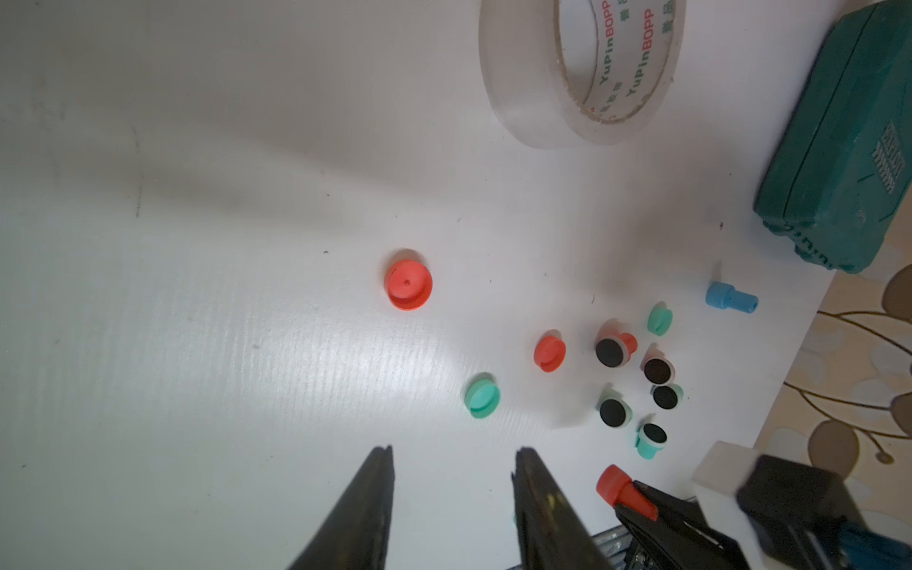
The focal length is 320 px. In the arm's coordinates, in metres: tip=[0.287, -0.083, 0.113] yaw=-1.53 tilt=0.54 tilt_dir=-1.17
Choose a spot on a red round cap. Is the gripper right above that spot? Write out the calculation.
Red round cap: at (406, 281)
Spot straight below the gripper: (368, 333)
Gap right in the picture: about 0.022 m
Gap up in the picture: about 0.026 m
Picture right, in the arm's axes = (cos(yaw), sin(yaw)) = (cos(-1.53), sin(-1.53)) = (0.041, -0.999)
Picture up, in the arm's axes = (-sin(yaw), cos(yaw)) = (0.999, 0.041)
Move = gap right * picture right + gap up * picture up = 0.022 * (0.041, -0.999) + 0.026 * (0.999, 0.041) = (0.027, -0.021) m
Goal = tip + move = (0.287, -0.083) + (0.027, -0.021) = (0.314, -0.104) m
Length of the move = sqrt(0.027^2 + (-0.021)^2) = 0.034 m
Lined up (within 0.02 m)? 0.034 >= 0.02, so no
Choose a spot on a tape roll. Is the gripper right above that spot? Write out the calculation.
Tape roll: at (577, 64)
Spot straight below the gripper: (368, 333)
Gap right in the picture: about 0.135 m
Gap up in the picture: about 0.141 m
Picture right, in the arm's axes = (cos(yaw), sin(yaw)) = (cos(-1.53), sin(-1.53)) = (0.041, -0.999)
Picture up, in the arm's axes = (-sin(yaw), cos(yaw)) = (0.999, 0.041)
Move = gap right * picture right + gap up * picture up = 0.135 * (0.041, -0.999) + 0.141 * (0.999, 0.041) = (0.146, -0.129) m
Goal = tip + move = (0.287, -0.083) + (0.146, -0.129) = (0.433, -0.212) m
Length of the move = sqrt(0.146^2 + (-0.129)^2) = 0.195 m
Lined up (within 0.02 m)? 0.195 >= 0.02, so no
